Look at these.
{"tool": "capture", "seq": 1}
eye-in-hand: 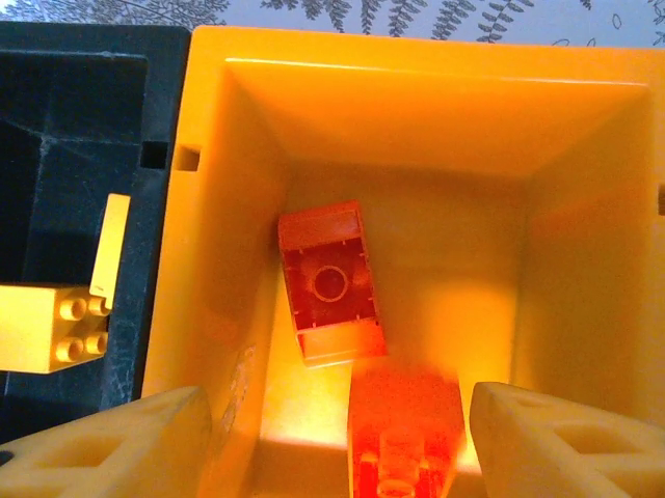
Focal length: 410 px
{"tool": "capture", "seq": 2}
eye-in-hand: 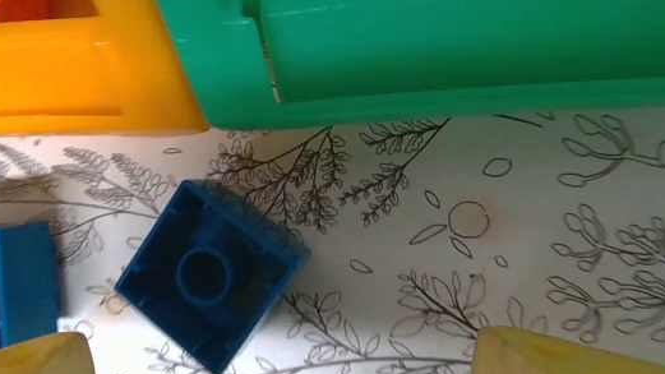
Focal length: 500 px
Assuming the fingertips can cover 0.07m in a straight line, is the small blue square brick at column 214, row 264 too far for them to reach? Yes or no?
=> no
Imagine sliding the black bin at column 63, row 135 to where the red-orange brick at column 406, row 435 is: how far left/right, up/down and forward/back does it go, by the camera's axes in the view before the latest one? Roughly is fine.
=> 0.15m to the right, 0.11m down, 0.07m back
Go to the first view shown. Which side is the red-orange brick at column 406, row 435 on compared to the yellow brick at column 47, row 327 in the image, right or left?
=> right
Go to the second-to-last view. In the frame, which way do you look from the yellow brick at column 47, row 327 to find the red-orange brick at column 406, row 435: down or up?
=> down
